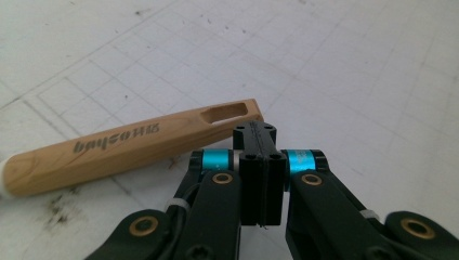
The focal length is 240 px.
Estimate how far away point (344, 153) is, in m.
0.137
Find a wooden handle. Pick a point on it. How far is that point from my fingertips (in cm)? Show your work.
Where the fingertips would meet: at (249, 145), depth ≈ 11.4 cm
Wooden handle: at (97, 155), depth ≈ 10.7 cm
Ahead = object depth − fingertip depth = 10.7 − 11.4 = -0.7 cm
Right of the fingertips ≈ -7.0 cm
Down from the fingertips ≈ 0.4 cm
Distance = √(ahead² + right² + down²) = √((-0.7)² + (-7.0)² + 0.4²) = 7.0 cm
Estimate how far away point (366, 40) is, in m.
0.192
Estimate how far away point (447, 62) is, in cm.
18.4
